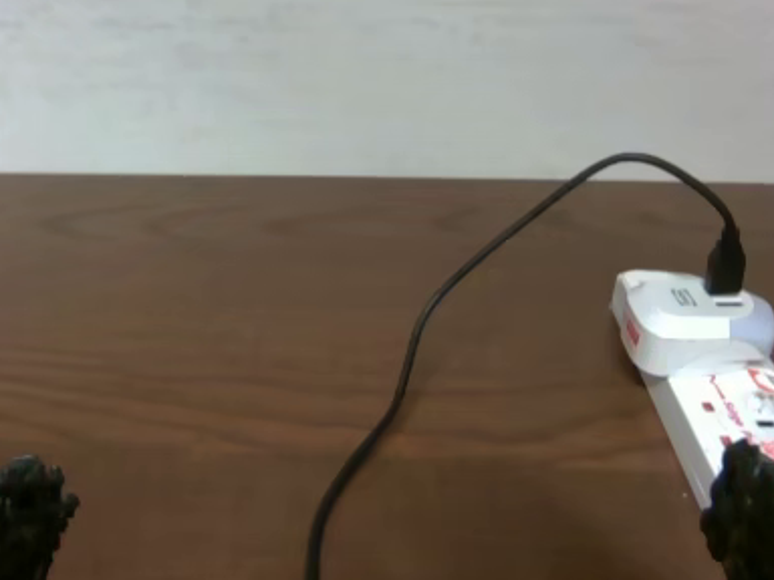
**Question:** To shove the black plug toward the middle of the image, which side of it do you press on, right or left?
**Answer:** right

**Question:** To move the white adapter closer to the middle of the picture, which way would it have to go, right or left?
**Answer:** left

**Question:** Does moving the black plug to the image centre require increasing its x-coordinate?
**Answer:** no

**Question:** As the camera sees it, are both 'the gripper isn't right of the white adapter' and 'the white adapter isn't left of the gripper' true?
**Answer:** yes

